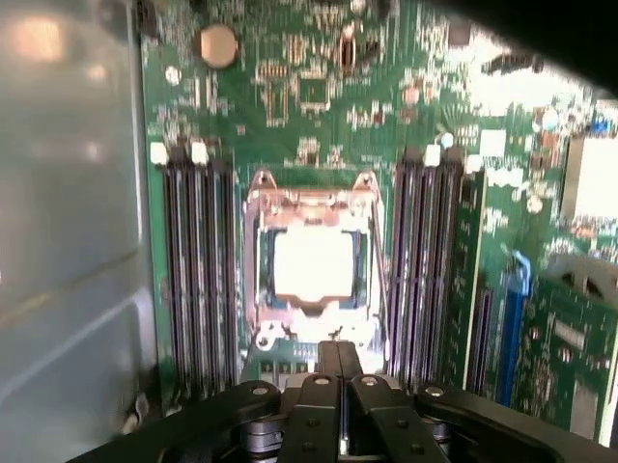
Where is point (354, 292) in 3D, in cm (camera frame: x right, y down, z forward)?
(2.6, 3.2, 21.2)

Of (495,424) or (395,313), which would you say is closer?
(495,424)

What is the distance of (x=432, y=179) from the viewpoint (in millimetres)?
201

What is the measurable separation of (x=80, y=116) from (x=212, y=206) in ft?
0.245

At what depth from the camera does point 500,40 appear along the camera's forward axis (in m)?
0.193

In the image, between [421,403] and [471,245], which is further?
[471,245]

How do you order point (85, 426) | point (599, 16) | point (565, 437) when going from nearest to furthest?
point (565, 437) < point (85, 426) < point (599, 16)

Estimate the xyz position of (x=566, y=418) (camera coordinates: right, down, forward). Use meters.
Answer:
(0.118, 0.084, 0.172)

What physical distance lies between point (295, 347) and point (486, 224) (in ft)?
0.426

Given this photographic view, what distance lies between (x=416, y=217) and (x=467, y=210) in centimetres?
2.7

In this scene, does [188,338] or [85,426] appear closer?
[85,426]

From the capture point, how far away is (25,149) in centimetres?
12.2

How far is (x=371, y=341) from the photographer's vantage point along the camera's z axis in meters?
0.222

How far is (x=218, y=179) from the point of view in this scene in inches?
8.00

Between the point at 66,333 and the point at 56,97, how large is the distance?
8.9cm

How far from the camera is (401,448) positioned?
0.074 m

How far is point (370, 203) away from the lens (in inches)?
8.05

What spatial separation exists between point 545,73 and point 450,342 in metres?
0.152

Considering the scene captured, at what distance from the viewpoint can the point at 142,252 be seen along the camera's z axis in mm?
207

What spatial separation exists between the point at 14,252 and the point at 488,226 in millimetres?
215

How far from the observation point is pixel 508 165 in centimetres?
20.5

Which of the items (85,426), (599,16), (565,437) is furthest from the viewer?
(599,16)

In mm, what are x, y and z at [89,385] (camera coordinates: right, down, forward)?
(-97, 66, 166)
